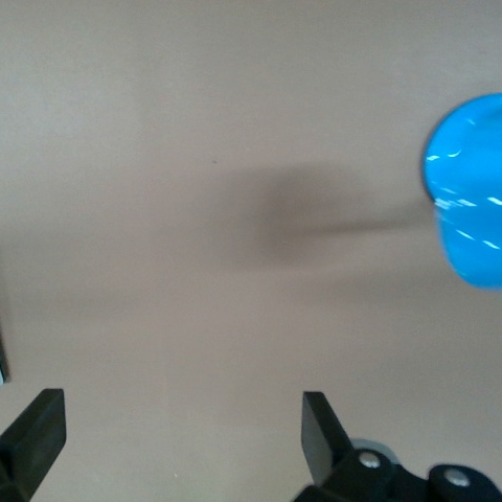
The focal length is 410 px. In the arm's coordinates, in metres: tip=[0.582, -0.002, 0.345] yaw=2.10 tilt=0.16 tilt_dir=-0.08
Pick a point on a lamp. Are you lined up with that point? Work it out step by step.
Lamp: at (493, 187)
Where the gripper would land: (227, 231)
Error right in the picture ≈ 0.169 m
Error up in the picture ≈ 0.075 m
Picture right, in the arm's axes = (cos(yaw), sin(yaw)) = (cos(2.10), sin(2.10)) = (-0.505, 0.863)
Picture up, in the arm's axes = (-sin(yaw), cos(yaw)) = (-0.863, -0.505)
Move = error right × picture right + error up × picture up = 0.169 × (-0.505, 0.863) + 0.075 × (-0.863, -0.505) = (-0.150, 0.108) m
Goal = tip + move = (0.582, -0.002) + (-0.150, 0.108) = (0.432, 0.106) m
Distance to move = √((-0.150)² + 0.108²) = 0.185 m
Lined up (within 0.02 m)? 0.185 ≥ 0.02, so no
